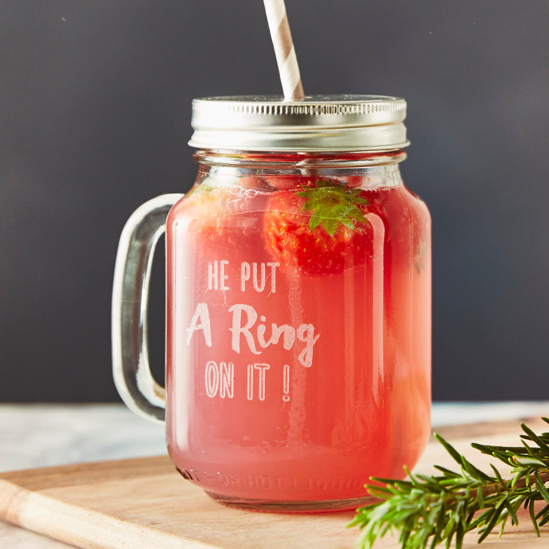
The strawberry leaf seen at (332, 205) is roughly 2.2cm across.
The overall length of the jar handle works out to 7.5cm.
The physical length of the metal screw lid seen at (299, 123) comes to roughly 6.8cm.
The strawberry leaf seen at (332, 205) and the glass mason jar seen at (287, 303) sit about 3.4cm from each other.
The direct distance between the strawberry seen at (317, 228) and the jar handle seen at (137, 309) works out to 9.3cm.
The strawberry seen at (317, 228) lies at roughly 40.8cm from the camera.
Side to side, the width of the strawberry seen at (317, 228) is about 3.4cm.
